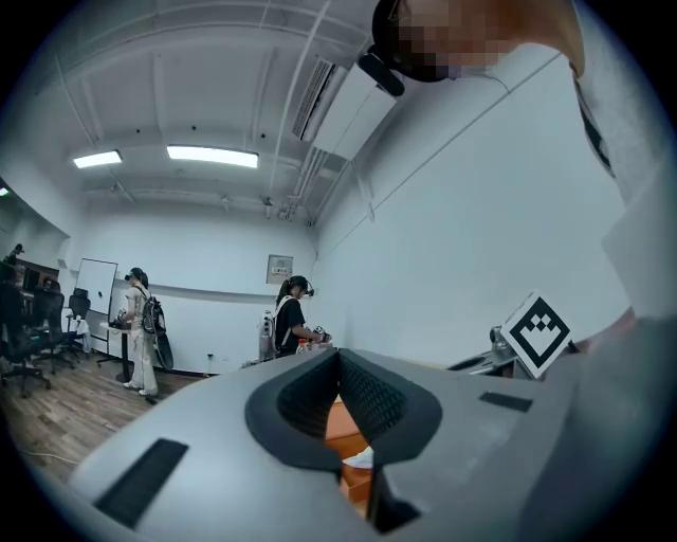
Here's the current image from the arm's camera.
Query: When you look at this photo, can you tell me which of the two, pixel (300, 260) or pixel (307, 196), is positioned farther away from the camera that took it?
Result: pixel (300, 260)
Query: Order pixel (467, 278) and pixel (342, 283) by distance to the camera: which is closest?
Result: pixel (467, 278)
Query: How far is pixel (355, 166) from me, looking through this camera? Measure in meters.
Result: 1.86
